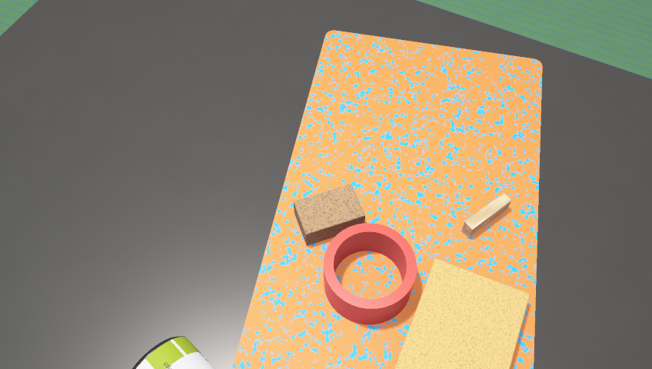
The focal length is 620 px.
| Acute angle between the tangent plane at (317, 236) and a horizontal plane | 90° |
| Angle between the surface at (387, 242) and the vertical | 0° |
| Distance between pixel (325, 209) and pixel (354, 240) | 0.05 metres |
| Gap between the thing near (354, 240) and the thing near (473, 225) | 0.08 metres |
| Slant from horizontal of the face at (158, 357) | 8° |
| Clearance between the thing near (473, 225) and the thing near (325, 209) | 0.11 metres |
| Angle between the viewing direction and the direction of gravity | 31° |
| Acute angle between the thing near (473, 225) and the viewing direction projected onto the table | 53° |
